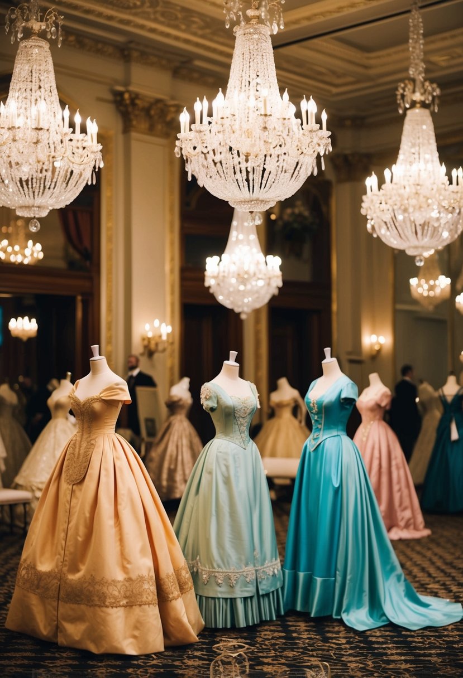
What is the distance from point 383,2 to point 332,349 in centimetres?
518

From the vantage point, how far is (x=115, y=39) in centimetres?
984

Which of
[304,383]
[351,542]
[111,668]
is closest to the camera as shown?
[111,668]

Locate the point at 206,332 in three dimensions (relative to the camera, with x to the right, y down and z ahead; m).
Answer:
(-0.33, -0.08, 11.52)

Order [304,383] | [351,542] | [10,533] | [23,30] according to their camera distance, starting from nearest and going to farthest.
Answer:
[351,542] → [10,533] → [23,30] → [304,383]

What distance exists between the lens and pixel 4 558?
6.99 metres

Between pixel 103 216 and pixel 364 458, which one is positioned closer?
pixel 364 458

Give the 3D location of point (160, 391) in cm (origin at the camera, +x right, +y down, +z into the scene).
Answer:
(-85, 62, 1032)

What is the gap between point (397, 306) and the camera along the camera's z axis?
12375mm

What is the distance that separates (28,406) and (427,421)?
512 cm

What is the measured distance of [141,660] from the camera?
4430 millimetres

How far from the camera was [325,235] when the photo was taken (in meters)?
12.7

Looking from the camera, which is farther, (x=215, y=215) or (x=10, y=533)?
(x=215, y=215)

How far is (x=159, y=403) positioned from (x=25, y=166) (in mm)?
4556

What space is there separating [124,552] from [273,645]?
3.19 feet

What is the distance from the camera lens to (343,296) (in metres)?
12.8

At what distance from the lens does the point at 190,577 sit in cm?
483

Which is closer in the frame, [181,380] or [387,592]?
[387,592]

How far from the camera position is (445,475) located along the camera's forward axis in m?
9.85

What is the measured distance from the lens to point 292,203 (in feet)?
40.3

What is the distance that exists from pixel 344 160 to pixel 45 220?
504 centimetres

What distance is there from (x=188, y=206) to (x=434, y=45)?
12.0 ft

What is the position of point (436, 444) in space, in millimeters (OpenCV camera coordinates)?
(2356, 1210, 10031)
